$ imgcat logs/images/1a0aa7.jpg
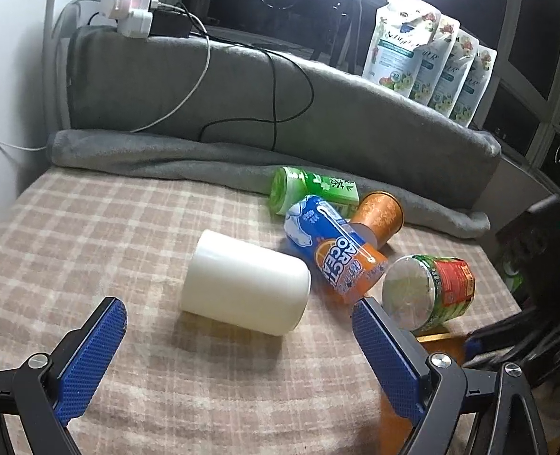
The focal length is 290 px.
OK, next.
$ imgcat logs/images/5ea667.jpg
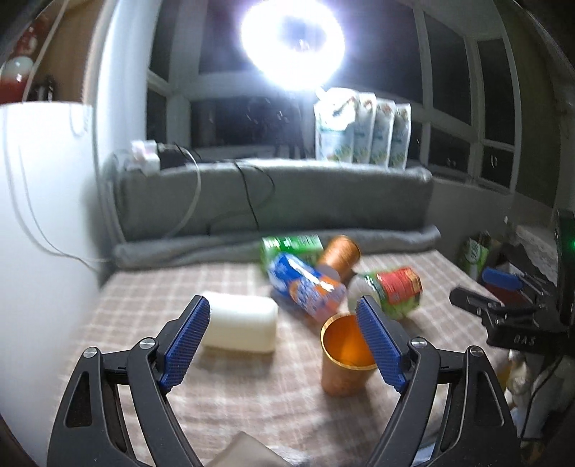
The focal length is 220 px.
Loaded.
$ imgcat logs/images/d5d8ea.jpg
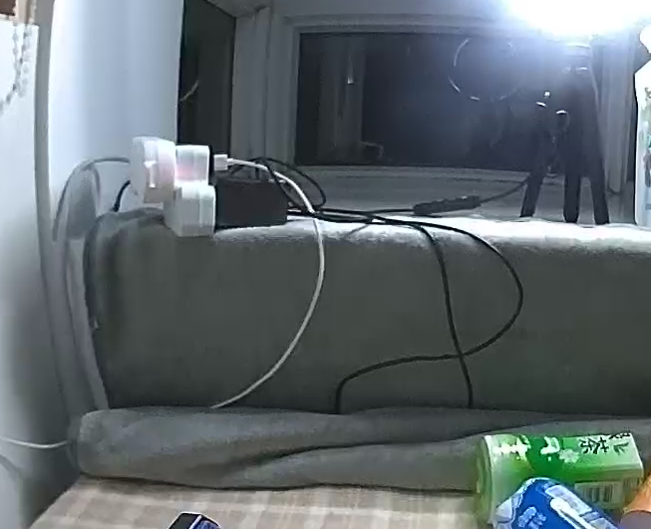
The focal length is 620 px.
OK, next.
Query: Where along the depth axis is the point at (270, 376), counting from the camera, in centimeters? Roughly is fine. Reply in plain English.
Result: I'd estimate 51 cm.
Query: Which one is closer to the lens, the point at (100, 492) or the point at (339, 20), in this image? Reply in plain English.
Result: The point at (100, 492), by the look of it.
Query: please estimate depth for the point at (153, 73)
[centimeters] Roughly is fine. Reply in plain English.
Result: The point at (153, 73) sits about 74 cm away.
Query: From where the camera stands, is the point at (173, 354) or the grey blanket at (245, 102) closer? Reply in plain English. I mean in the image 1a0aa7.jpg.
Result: The point at (173, 354), by the look of it.
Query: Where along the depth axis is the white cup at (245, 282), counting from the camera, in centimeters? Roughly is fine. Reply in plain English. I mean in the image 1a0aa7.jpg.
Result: Its depth is about 22 cm.
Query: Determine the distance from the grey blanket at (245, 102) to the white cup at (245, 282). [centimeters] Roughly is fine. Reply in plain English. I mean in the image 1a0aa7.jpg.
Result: Around 29 cm, point to point.
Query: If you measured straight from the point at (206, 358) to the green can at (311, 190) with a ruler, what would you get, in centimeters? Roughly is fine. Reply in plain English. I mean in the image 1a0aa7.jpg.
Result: ~25 cm
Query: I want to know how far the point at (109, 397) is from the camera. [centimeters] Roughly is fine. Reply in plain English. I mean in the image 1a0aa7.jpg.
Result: Roughly 16 cm from the viewpoint.
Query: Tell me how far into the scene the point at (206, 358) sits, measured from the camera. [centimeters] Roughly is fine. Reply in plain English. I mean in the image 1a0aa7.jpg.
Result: 22 cm or so.
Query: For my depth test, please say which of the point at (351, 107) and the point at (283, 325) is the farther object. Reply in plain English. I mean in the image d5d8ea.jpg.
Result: The point at (351, 107), I'd say.
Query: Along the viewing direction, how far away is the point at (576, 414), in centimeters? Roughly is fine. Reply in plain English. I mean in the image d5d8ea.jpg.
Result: The camera is 48 cm from the point at (576, 414).
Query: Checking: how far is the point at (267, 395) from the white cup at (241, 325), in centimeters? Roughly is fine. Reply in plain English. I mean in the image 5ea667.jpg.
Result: Around 9 cm, point to point.
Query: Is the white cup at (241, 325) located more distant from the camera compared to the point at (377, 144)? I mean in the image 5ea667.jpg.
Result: No.
